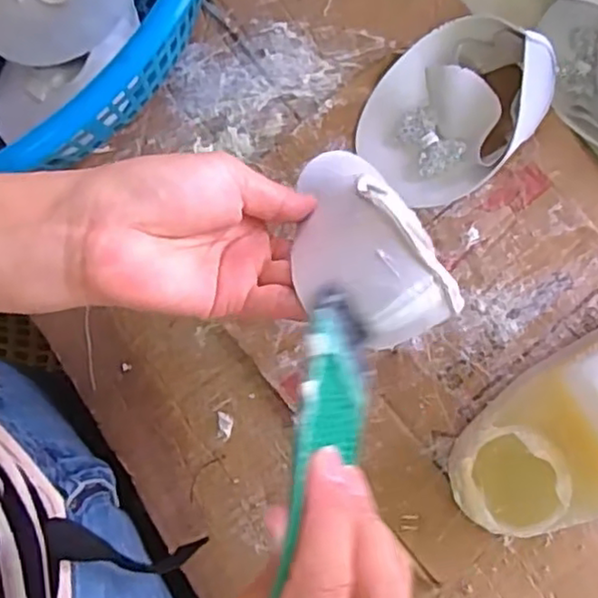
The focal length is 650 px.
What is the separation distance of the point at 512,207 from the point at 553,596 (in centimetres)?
28.4

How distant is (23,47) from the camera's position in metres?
0.533

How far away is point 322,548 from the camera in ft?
0.695

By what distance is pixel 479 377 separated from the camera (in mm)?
472

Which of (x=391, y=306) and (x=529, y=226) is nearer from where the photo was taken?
(x=391, y=306)

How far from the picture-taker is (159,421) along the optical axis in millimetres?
520

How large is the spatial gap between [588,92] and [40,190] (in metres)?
0.440

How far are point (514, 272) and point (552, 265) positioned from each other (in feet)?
0.095

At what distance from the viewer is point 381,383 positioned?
0.484 metres

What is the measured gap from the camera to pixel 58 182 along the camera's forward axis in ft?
0.929

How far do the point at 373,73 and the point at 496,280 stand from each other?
191 mm

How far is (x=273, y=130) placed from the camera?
1.767 ft

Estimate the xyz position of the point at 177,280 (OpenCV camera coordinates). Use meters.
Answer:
(-0.051, -0.008, 0.288)

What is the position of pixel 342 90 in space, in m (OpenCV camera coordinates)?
(0.037, -0.168, 0.528)

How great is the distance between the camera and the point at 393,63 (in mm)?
506

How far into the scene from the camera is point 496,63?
50.7 centimetres

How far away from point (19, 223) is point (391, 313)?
0.157 metres

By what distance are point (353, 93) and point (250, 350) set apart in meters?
0.218

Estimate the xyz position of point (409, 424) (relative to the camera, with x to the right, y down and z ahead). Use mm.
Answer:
(83, 93, 477)
